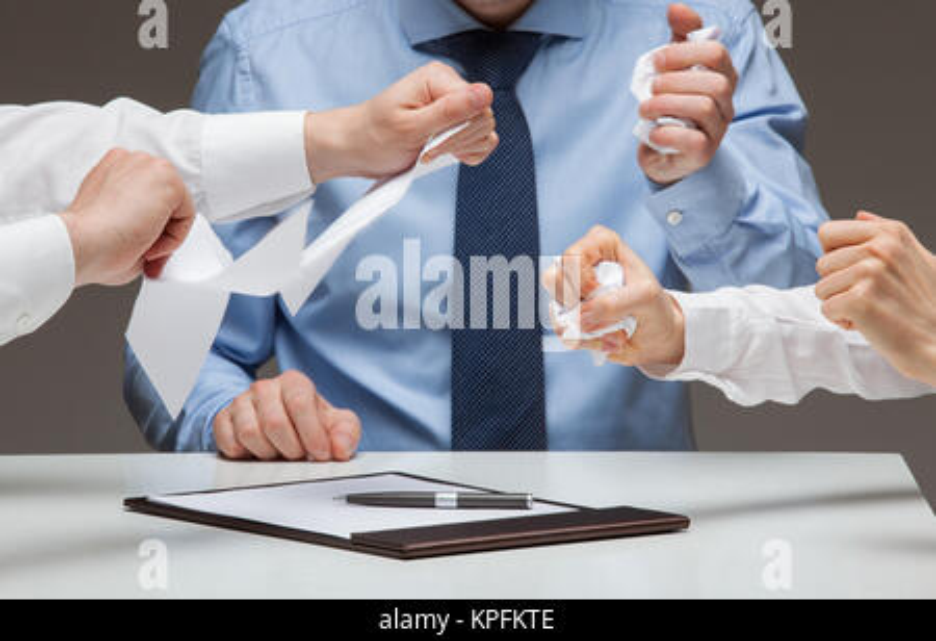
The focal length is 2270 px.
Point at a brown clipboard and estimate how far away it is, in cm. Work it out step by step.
Location: (446, 531)
Opposite edges: (125, 506), (687, 527)
Apparent size = sqrt((687 - 125)^2 + (527 - 506)^2) = 562 px
Physical size ≈ 35.2 cm
Distance = focal length * physical size / apparent size = 2270 * 35.2 / 562 = 142.2 cm
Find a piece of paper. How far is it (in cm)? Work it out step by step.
Location: (333, 504)
Opposite edges: (150, 500), (570, 508)
Apparent size = sqrt((570 - 150)^2 + (508 - 500)^2) = 420 px
Physical size ≈ 28.5 cm
Distance = focal length * physical size / apparent size = 2270 * 28.5 / 420 = 154.0 cm
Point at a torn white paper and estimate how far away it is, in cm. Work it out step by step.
Location: (261, 271)
Opposite edges: (136, 354), (464, 125)
Apparent size = sqrt((464 - 136)^2 + (354 - 125)^2) = 400 px
Physical size ≈ 27.5 cm
Distance = focal length * physical size / apparent size = 2270 * 27.5 / 400 = 156.1 cm
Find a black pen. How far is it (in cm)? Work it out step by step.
Location: (444, 500)
Opposite edges: (346, 498), (533, 502)
Apparent size = sqrt((533 - 346)^2 + (502 - 498)^2) = 187 px
Physical size ≈ 12.6 cm
Distance = focal length * physical size / apparent size = 2270 * 12.6 / 187 = 153.0 cm
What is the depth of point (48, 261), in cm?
148.5
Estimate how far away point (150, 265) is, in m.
1.578
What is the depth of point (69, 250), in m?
1.489
